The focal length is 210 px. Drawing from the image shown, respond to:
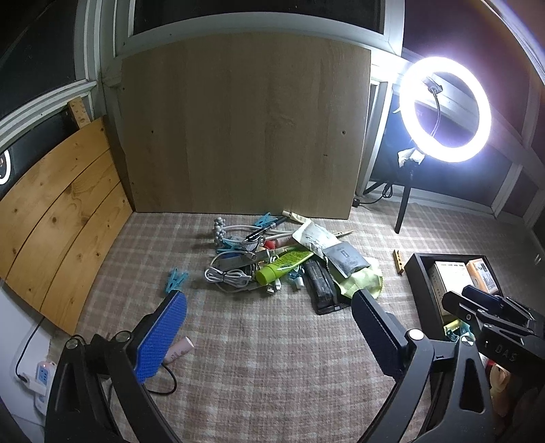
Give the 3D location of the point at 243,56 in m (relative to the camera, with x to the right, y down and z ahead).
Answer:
(-0.050, -0.336, 0.297)

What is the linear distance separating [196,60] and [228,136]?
0.19 m

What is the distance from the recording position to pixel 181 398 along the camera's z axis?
20.9 centimetres

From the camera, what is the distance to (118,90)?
1.017 feet

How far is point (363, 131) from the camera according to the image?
1.228 feet

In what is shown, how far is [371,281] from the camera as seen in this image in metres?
0.34

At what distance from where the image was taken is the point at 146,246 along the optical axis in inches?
15.95

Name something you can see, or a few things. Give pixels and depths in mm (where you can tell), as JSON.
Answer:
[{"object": "green tube", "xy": [284, 265], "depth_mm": 349}, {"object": "pink tube", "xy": [179, 349], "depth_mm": 251}, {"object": "black container", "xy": [417, 273], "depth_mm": 338}, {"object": "black pouch", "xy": [322, 285], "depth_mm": 347}, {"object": "grey sachet", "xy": [346, 261], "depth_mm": 366}, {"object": "white cable", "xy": [227, 275]}]

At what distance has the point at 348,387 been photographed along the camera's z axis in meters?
0.23

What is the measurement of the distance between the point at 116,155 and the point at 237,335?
0.50 meters

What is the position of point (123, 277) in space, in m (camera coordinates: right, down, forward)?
(-0.297, 0.095, 0.343)

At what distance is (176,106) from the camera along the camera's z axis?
0.35 meters

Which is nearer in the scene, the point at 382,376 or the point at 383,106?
the point at 382,376

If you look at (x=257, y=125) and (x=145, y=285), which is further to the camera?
(x=257, y=125)

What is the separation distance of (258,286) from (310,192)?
9.43 inches

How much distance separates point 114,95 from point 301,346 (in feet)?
2.14

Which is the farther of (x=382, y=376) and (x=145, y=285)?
(x=145, y=285)

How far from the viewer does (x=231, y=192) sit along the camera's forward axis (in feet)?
1.50
